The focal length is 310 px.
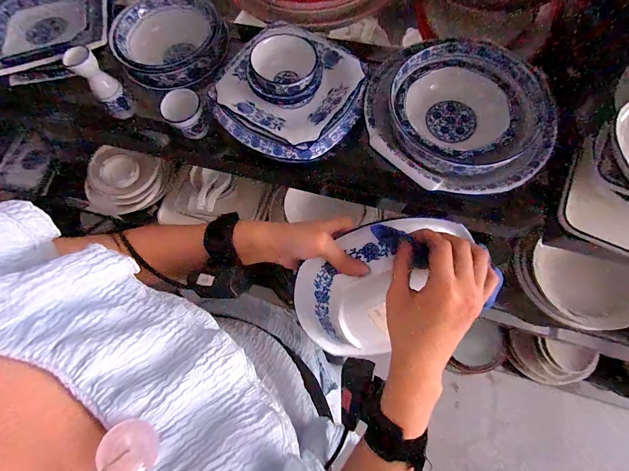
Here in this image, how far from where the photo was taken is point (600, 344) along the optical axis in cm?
81.6

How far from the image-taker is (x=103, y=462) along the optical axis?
15.4 cm

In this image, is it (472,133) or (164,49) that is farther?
(164,49)

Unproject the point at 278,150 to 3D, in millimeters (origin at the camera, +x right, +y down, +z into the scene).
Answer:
(-57, -134, 489)

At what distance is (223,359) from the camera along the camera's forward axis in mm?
235

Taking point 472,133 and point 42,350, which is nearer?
point 42,350

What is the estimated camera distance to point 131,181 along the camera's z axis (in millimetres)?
875

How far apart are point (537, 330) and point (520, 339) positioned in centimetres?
32.0

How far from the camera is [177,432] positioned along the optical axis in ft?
0.635

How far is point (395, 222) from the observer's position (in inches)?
11.98

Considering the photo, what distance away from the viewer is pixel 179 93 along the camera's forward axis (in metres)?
0.539

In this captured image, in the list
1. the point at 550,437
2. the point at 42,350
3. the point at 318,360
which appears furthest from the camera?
the point at 550,437

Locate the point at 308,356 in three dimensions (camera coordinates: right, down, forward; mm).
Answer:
(-8, 171, 436)

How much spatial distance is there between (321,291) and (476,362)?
1.097m

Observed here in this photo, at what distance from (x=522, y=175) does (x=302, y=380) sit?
0.429 metres

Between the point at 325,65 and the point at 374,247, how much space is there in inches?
14.32

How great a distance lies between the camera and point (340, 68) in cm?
51.5

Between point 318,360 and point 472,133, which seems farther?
point 472,133

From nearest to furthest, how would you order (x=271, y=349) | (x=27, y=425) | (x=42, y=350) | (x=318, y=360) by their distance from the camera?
(x=27, y=425) < (x=42, y=350) < (x=271, y=349) < (x=318, y=360)

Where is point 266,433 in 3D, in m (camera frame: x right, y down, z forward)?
(-0.034, 0.139, 0.218)

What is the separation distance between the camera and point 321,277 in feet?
1.074

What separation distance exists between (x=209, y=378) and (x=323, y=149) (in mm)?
368

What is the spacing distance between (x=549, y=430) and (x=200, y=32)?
243.5cm
